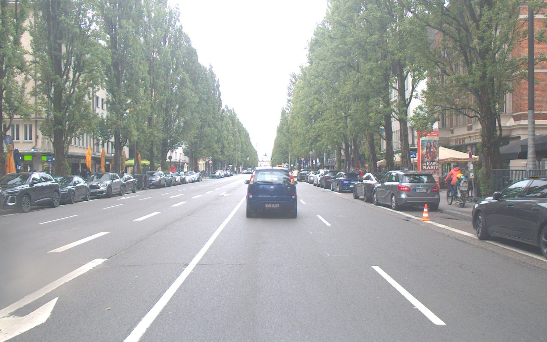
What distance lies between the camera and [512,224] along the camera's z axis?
9949mm

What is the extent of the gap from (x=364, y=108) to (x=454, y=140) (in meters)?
13.2

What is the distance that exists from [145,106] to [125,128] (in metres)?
10.2

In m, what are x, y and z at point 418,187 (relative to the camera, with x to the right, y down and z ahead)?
(5.60, 0.60, 18.71)

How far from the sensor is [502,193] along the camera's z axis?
10.3m

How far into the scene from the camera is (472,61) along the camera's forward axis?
23739 millimetres

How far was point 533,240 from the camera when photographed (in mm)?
9034

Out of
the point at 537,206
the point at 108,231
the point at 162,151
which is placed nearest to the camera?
the point at 537,206

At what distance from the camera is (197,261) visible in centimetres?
824

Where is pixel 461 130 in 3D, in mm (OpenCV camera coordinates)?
(16961, -3451, 43887)

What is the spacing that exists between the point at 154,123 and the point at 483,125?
4609cm

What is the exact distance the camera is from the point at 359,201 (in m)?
25.1

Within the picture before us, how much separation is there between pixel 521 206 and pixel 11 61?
28901 millimetres

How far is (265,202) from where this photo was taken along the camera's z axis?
14991 mm

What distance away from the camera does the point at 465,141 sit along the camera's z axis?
141 feet

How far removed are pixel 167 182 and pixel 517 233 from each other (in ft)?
146

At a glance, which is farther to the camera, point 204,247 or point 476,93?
point 476,93

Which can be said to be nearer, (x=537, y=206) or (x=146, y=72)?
(x=537, y=206)

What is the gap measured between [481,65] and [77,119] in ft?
94.5

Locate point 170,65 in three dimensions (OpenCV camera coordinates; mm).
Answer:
(-14379, -14020, 68034)

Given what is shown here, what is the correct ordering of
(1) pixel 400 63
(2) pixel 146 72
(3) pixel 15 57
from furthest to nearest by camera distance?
1. (2) pixel 146 72
2. (1) pixel 400 63
3. (3) pixel 15 57

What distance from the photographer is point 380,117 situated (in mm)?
35411

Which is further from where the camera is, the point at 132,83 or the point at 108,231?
the point at 132,83
